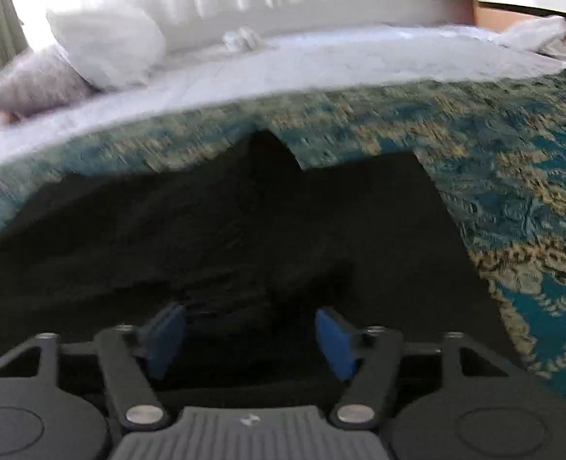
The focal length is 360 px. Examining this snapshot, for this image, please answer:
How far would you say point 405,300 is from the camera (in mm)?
173

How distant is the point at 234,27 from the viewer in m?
1.45

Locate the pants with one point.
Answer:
[207,244]

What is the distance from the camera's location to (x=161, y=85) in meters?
0.85

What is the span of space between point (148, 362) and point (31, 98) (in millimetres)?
1213

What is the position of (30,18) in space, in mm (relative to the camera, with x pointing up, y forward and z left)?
(1068, 1263, 1242)

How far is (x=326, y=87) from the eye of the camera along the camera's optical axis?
572 mm

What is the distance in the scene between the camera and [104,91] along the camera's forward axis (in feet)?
3.15

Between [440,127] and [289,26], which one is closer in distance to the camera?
[440,127]

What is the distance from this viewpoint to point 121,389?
6.2cm

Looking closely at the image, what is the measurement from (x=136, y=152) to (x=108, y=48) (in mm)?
731

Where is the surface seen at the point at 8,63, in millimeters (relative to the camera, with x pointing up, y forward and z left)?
(812, 1251, 1319)

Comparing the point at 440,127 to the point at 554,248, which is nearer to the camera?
the point at 554,248

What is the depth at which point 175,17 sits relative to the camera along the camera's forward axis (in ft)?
4.60

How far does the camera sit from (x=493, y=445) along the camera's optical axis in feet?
0.15

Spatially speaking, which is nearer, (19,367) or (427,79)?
(19,367)

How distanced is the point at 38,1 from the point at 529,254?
6.749ft

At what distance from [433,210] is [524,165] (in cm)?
15.4
